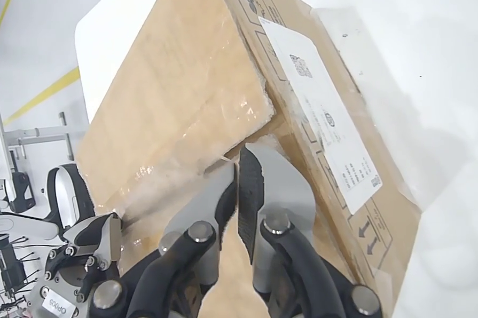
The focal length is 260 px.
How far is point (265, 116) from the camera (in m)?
0.117
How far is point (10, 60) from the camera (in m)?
3.297
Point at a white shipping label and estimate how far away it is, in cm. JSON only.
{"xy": [321, 105], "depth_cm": 16.9}
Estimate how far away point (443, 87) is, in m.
0.206
